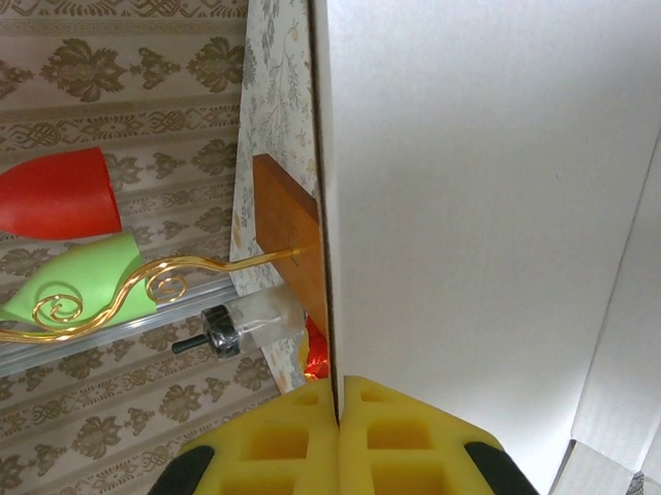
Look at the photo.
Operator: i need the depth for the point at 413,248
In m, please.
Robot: 0.095
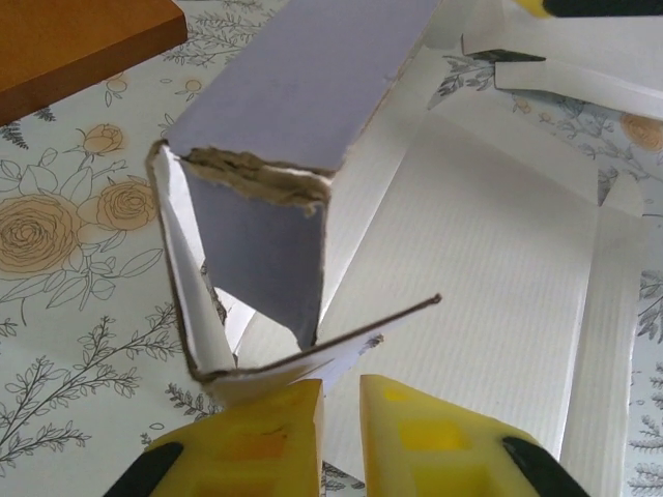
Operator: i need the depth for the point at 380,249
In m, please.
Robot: 0.215
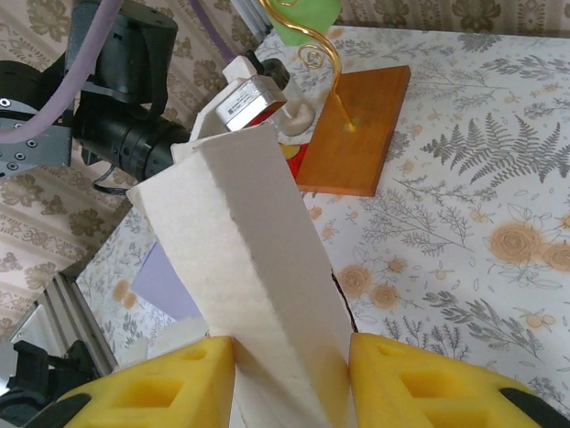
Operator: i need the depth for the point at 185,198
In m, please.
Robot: 0.079
